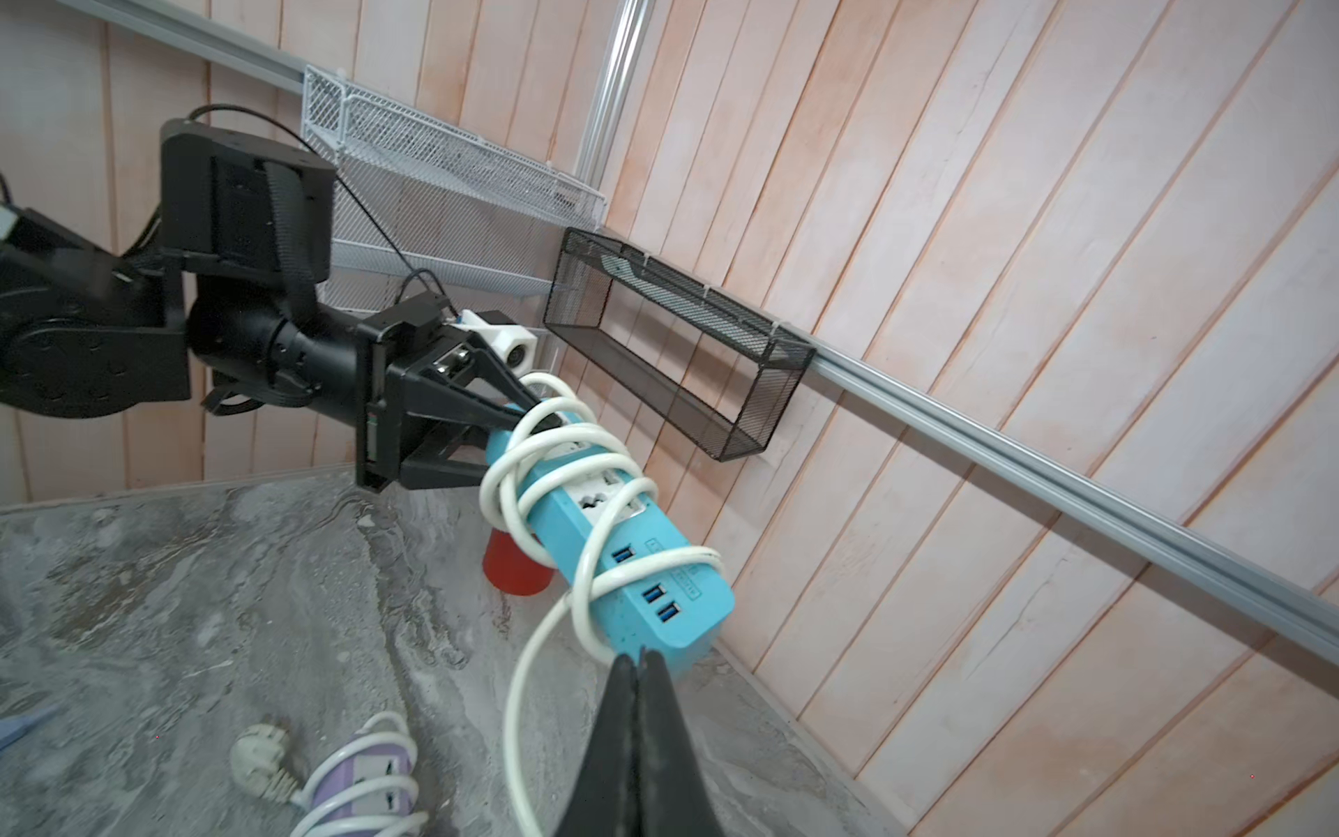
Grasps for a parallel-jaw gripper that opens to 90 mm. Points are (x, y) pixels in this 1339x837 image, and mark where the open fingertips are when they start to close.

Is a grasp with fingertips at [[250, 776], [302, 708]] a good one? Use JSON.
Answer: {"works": false, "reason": "finger_hits_object"}

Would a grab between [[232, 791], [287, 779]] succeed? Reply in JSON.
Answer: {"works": false, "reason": "finger_hits_object"}

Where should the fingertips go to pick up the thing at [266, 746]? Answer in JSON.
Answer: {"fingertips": [[220, 762], [305, 779]]}

